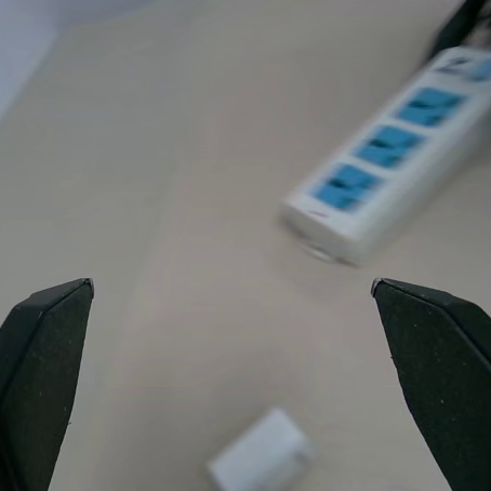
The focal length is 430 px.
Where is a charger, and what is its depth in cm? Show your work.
Pixel: (262, 466)
Endpoints: (240, 436), (285, 489)
Size in pixels = √((285 − 240)² + (489 − 436)²) = 70 px
True size ≈ 3.3 cm
Depth = focal length × true size ÷ size in pixels = 430 × 3.3 ÷ 70 = 20.3 cm
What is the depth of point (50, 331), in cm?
7.5
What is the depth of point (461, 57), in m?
0.286
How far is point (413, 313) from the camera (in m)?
0.085
